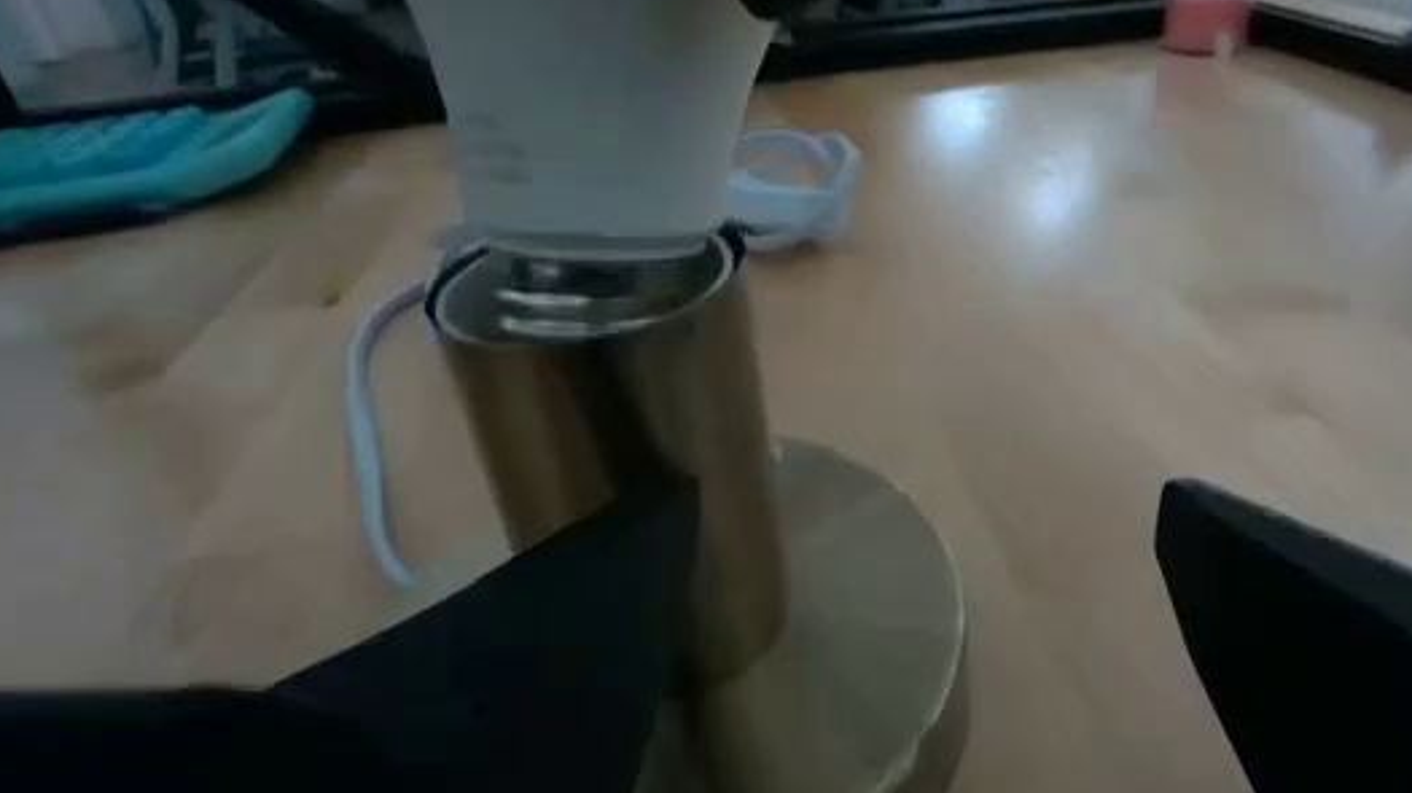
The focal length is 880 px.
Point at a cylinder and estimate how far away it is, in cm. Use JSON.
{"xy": [598, 350], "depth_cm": 9.9}
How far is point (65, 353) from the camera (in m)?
0.284
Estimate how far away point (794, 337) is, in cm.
25.9
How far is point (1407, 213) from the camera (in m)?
0.301
